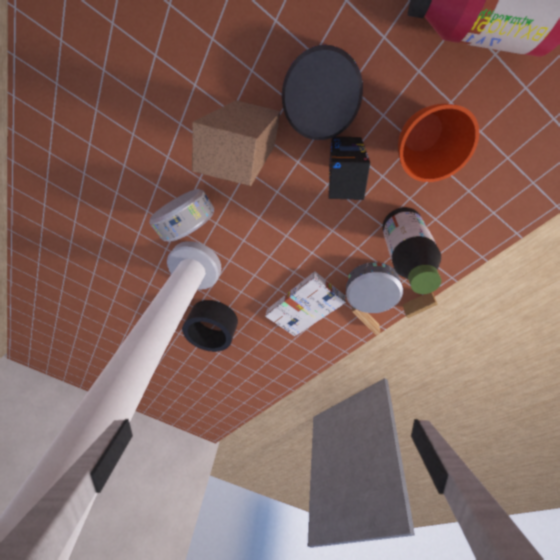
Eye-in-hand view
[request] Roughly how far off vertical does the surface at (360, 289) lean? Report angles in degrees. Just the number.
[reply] 90
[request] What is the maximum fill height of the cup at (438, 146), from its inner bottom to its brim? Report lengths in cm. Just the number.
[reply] 6
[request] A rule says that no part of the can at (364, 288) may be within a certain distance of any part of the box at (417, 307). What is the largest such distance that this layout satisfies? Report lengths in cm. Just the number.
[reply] 3
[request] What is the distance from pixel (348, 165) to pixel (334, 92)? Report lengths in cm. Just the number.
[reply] 9
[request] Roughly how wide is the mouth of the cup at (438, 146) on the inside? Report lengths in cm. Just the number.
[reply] 7
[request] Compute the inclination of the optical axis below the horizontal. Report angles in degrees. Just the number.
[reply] 51
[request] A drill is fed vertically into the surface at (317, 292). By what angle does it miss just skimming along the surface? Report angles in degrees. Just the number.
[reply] 90
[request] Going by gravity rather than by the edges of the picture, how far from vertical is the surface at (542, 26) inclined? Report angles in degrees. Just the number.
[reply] 68
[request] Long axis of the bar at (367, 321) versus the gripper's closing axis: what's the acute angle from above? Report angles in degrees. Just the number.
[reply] 47
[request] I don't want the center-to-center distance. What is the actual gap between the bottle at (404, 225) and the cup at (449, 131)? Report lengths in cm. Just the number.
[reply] 6
